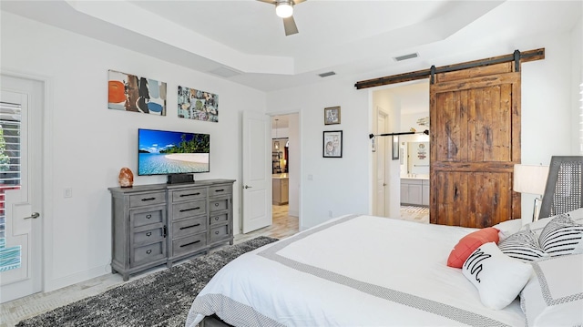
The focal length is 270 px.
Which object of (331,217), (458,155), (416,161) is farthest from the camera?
(416,161)

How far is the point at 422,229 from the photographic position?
2410 mm

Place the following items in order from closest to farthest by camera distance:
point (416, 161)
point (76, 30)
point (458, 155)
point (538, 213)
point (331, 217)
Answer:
point (538, 213), point (76, 30), point (458, 155), point (331, 217), point (416, 161)

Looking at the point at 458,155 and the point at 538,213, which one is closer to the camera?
the point at 538,213

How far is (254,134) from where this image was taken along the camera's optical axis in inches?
196

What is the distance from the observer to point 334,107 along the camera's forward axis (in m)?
4.59

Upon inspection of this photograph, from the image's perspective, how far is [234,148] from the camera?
4.77 m

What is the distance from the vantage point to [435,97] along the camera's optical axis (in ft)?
11.7

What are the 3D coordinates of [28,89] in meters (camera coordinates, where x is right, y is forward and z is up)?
(-2.62, 2.68, 0.74)

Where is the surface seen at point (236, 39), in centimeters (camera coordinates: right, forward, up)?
(-74, 360, 166)

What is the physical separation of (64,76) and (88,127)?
559 mm

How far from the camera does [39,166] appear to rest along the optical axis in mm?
2730

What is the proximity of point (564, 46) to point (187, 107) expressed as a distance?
4631 mm

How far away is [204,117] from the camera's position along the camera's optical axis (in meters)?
4.27

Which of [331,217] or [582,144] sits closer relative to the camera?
[582,144]

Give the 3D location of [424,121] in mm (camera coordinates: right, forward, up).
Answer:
(3918, 7887, 1230)

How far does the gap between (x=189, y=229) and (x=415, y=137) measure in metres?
7.22

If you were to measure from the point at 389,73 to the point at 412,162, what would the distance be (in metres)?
5.00

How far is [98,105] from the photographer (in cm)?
310

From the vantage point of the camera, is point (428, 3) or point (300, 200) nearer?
point (428, 3)

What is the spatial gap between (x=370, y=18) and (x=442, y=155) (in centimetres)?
194

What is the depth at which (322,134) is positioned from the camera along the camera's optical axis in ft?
15.5

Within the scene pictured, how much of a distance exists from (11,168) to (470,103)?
5.00 metres
